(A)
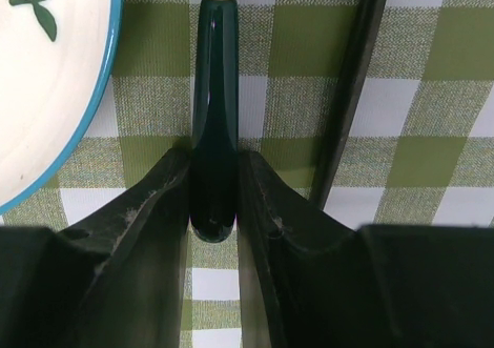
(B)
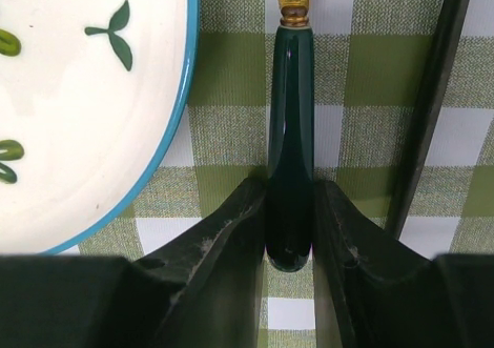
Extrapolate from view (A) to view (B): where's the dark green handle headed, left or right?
Right.
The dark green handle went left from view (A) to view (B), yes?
No.
